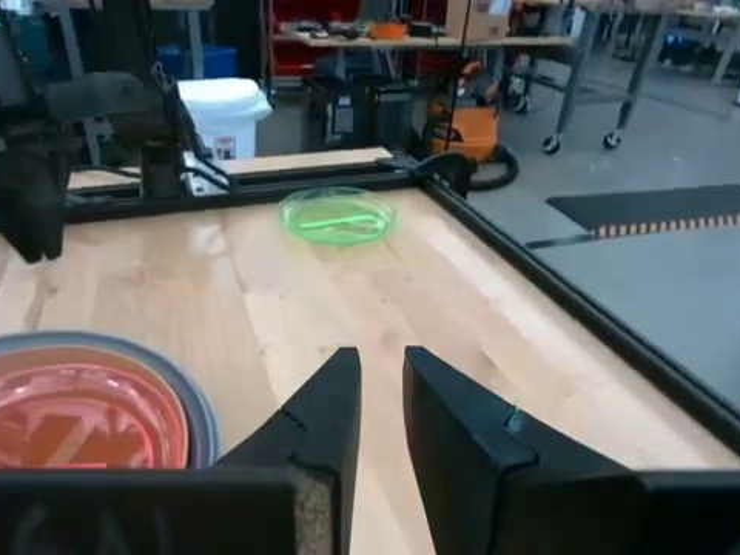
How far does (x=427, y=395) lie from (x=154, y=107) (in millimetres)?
575

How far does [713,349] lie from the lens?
2031mm

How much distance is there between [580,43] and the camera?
3.467m

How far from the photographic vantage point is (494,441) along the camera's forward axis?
66mm

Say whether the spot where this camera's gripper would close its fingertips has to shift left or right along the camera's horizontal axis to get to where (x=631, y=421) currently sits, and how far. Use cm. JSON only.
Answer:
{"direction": "right", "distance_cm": 19.4}

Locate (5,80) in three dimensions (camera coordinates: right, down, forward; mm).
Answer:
(-195, -105, 251)

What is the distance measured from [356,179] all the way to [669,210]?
117.89 inches

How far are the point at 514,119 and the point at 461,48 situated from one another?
65.01 inches

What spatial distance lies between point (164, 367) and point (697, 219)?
11.043ft

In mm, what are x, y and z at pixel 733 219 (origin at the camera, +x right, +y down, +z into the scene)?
(2086, -333, 3043)

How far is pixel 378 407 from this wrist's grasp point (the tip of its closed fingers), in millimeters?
281

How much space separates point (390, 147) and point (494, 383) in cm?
291.0

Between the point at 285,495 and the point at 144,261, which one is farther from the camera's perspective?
the point at 144,261

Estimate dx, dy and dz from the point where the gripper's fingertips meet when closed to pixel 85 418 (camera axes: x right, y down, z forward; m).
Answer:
(-0.180, 0.069, 0.187)

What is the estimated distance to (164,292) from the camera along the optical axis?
48.0cm

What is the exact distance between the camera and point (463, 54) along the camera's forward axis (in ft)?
10.654

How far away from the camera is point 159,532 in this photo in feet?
0.114

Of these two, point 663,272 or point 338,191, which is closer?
point 338,191

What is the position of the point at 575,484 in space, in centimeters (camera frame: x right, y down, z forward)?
(1.8, 1.9, 4.6)

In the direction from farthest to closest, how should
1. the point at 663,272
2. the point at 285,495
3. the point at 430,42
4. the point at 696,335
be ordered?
1. the point at 430,42
2. the point at 663,272
3. the point at 696,335
4. the point at 285,495

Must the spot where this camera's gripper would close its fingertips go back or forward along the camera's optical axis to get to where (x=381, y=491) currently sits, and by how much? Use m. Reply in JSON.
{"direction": "forward", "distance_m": 0.212}

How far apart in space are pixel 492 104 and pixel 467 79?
0.225 metres

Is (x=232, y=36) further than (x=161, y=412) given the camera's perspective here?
Yes

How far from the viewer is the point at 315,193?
690mm

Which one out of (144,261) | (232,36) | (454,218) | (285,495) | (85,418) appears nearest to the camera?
(285,495)

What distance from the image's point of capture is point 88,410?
0.301 metres

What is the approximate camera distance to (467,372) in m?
0.420
